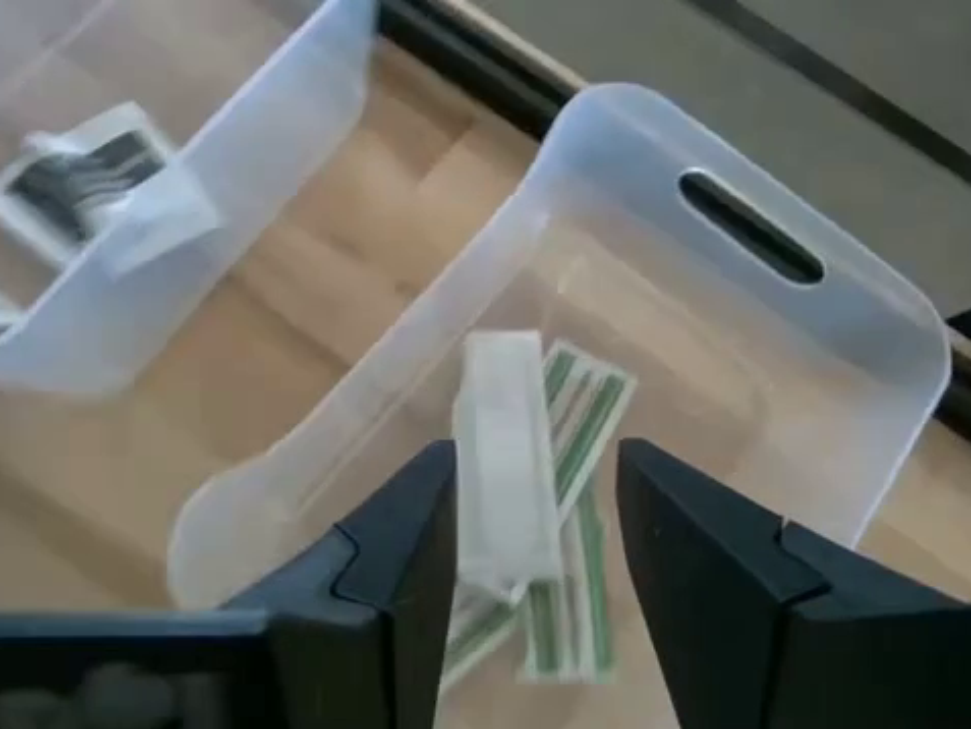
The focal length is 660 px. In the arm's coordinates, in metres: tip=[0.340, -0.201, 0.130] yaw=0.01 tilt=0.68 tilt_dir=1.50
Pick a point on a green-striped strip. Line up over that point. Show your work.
Green-striped strip: at (568, 518)
Spot straight below the gripper: (492, 530)
Gap right in the picture: about 0.028 m
Gap up in the picture: about 0.005 m
Picture right, in the arm's axes = (cos(yaw), sin(yaw)) = (cos(0.01), sin(0.01)) = (1.000, 0.010)
Picture up, in the arm's axes = (-sin(yaw), cos(yaw)) = (-0.010, 1.000)
Move = gap right * picture right + gap up * picture up = 0.028 * (1.000, 0.010) + 0.005 * (-0.010, 1.000) = (0.028, 0.005) m
New position = tip + move = (0.340, -0.201) + (0.028, 0.005) = (0.368, -0.196) m
Distance to move = sqrt(0.028^2 + 0.005^2) = 0.028 m
Lined up before the move (within 0.02 m)? 0.028 >= 0.02, so no
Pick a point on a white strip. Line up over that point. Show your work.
White strip: at (503, 459)
Spot straight below the gripper: (492, 530)
Gap right in the picture: about 0.004 m
Gap up in the picture: about 0.024 m
Picture right, in the arm's axes = (cos(yaw), sin(yaw)) = (cos(0.01), sin(0.01)) = (1.000, 0.010)
Picture up, in the arm's axes = (-sin(yaw), cos(yaw)) = (-0.010, 1.000)
Move = gap right * picture right + gap up * picture up = 0.004 * (1.000, 0.010) + 0.024 * (-0.010, 1.000) = (0.004, 0.024) m
New position = tip + move = (0.340, -0.201) + (0.004, 0.024) = (0.344, -0.177) m
Distance to move = sqrt(0.004^2 + 0.024^2) = 0.024 m
Lined up before the move (within 0.02 m)? 0.024 >= 0.02, so no
